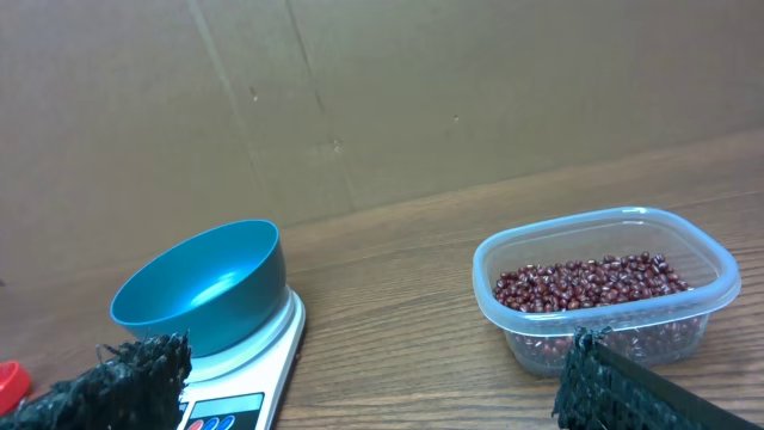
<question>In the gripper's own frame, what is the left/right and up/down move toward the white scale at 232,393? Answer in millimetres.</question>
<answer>Aligning the claw with the white scale at 232,393 in the end effector's frame takes 126 millimetres to the left and 204 millimetres down.</answer>
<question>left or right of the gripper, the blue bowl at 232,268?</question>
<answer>The blue bowl at 232,268? left.</answer>
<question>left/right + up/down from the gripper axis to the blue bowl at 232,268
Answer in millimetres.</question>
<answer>The alignment correction needed for the blue bowl at 232,268 in the tool frame is 176 millimetres to the left and 178 millimetres down.</answer>
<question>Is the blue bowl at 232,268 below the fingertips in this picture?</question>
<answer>No.</answer>
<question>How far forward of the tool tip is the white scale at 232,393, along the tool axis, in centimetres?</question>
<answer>16.2 centimetres along the approach axis.</answer>
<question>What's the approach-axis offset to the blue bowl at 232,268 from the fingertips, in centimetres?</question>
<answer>Roughly 31.6 centimetres ahead of the tips.</answer>
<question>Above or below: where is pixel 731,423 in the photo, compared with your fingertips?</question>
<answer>Pixel 731,423 appears below the fingertips in the photo.</answer>
